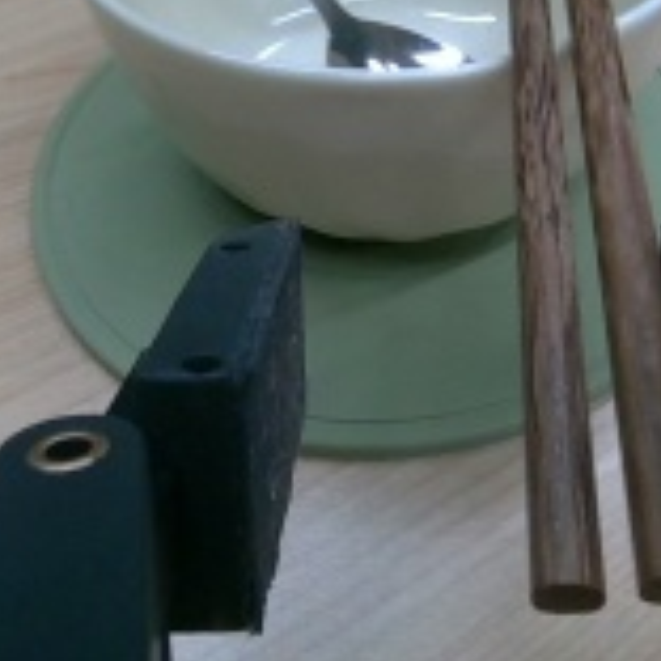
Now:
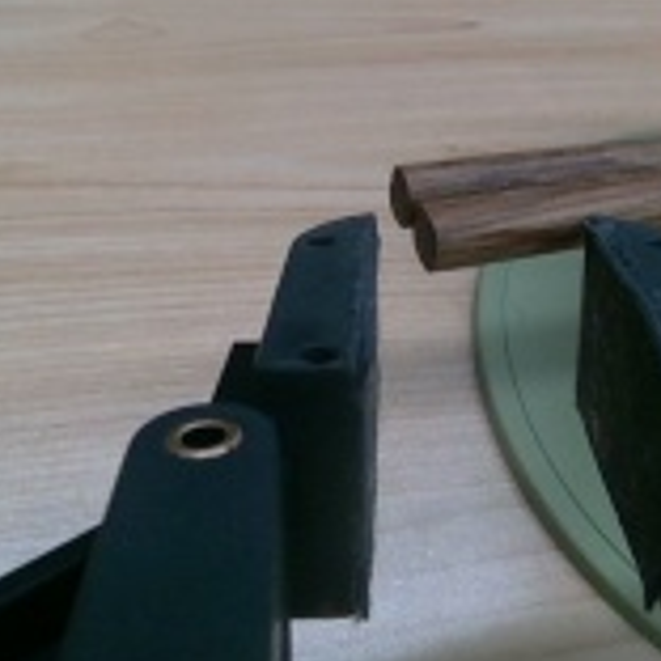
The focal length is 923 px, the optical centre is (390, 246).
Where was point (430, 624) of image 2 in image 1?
hidden
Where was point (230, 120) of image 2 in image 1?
out of view
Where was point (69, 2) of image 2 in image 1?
out of view
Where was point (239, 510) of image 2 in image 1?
on the gripper
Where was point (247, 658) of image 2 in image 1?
on the gripper
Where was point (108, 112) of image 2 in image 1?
out of view
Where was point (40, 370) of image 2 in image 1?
out of view
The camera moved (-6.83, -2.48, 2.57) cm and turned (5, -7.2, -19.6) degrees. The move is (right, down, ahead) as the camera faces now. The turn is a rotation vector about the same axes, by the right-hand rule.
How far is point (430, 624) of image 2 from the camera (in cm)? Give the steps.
Match in image 1: hidden, so can't triangulate
Depth by eye: about 14.7 cm
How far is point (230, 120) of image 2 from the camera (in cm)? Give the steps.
Match in image 1: out of view, so can't triangulate
Depth by eye: about 22.9 cm
